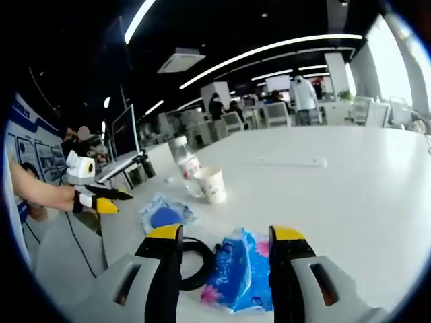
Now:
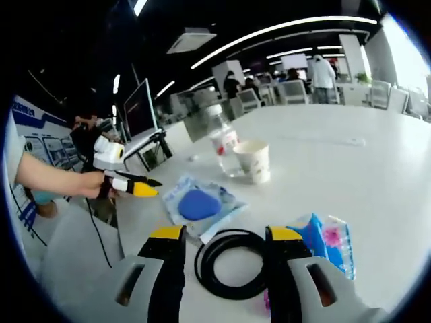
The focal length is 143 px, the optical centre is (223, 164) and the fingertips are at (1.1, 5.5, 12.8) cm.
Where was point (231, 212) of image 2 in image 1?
[185, 224]
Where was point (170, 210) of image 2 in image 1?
[144, 223]
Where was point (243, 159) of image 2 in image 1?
[200, 183]
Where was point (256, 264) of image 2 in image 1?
[200, 264]
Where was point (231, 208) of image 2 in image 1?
[188, 222]
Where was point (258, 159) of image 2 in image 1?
[211, 183]
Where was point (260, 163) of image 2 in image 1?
[214, 187]
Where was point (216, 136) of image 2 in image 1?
[182, 163]
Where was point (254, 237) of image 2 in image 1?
[201, 244]
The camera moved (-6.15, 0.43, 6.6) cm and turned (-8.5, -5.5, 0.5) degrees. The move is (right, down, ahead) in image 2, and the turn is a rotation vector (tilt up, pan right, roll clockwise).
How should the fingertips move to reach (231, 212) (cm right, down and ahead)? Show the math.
In image 1: (185, 224)
Lens distortion: too large to triangulate
Estimated depth ~ 21.6 cm
Right of the camera ~ 1.3 cm
Down from the camera ~ 7.7 cm
Offset = (right, down, depth) - fingertips = (1.3, 7.7, 21.6) - (1.1, 5.5, 12.8) = (0.2, 2.2, 8.8) cm
If I closed now, would that point be between the fingertips? no
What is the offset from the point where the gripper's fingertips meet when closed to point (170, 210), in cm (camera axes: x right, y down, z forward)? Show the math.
In image 1: (144, 223)
Lens distortion: too large to triangulate
Estimated depth ~ 28.8 cm
Right of the camera ~ -11.7 cm
Down from the camera ~ 10.3 cm
Offset = (right, down, depth) - fingertips = (-11.7, 10.3, 28.8) - (1.1, 5.5, 12.8) = (-12.8, 4.8, 16.0) cm
If I closed now, would that point be between the fingertips? no
